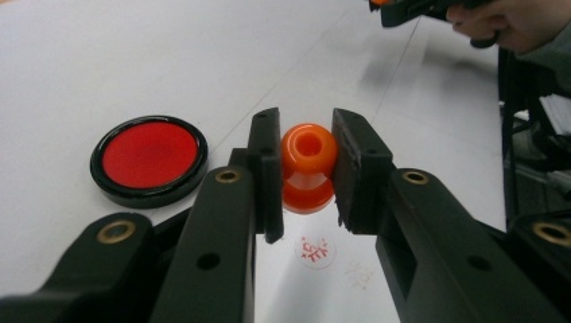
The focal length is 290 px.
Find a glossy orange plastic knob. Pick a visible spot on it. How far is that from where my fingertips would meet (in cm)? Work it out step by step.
Where the fingertips would meet: at (298, 148), depth ≈ 10.8 cm
Glossy orange plastic knob: at (307, 141), depth ≈ 10.3 cm
Ahead = object depth - fingertip depth = 10.3 - 10.8 = -0.5 cm
Right of the fingertips ≈ 0.3 cm
Down from the fingertips ≈ -0.2 cm
Distance = √(ahead² + right² + down²) = √((-0.5)² + 0.3² + (-0.2)²) = 0.6 cm
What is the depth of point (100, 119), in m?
0.211
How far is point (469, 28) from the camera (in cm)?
27.6
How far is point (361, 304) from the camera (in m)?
0.150
